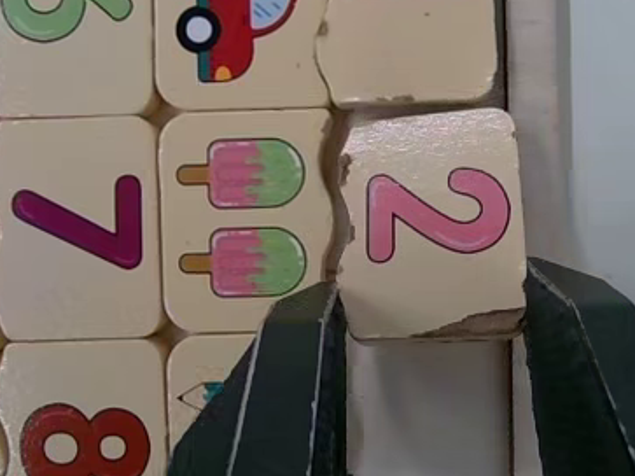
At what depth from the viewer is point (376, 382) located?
0.109m

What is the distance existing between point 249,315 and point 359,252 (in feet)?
0.076

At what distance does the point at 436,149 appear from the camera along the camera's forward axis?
0.098 m

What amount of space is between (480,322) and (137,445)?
5.9 centimetres

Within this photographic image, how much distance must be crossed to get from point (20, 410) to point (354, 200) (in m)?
0.065

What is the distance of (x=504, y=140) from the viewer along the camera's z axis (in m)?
0.097

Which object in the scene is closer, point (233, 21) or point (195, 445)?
point (195, 445)

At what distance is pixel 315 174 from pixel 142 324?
0.121 feet

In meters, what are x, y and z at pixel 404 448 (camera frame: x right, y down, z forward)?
(0.014, 0.034, 0.109)

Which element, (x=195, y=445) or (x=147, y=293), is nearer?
(x=195, y=445)

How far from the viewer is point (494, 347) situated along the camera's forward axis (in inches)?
4.23

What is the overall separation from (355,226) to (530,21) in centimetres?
4.4

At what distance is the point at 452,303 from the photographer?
0.095 m

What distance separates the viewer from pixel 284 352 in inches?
3.07

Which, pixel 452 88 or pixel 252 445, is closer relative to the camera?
pixel 252 445

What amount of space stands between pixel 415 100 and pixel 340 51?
0.014 m

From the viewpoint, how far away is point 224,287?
11.1 centimetres

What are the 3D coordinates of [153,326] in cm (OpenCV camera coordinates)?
(-2.6, 1.4, 11.2)

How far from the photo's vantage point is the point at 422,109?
0.352 ft

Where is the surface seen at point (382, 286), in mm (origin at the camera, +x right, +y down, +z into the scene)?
(9, 7, 97)

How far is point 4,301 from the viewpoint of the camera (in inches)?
4.49
